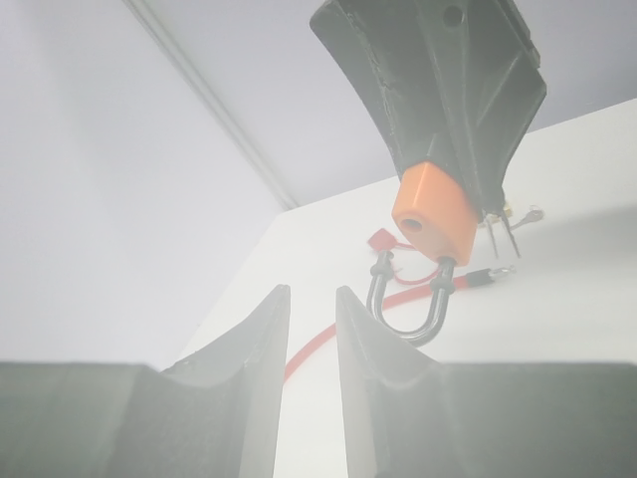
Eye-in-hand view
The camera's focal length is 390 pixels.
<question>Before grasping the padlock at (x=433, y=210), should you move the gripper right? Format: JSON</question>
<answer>{"answer": true}</answer>
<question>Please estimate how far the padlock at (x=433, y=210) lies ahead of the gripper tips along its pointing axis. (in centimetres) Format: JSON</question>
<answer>{"answer_cm": 2.6}</answer>
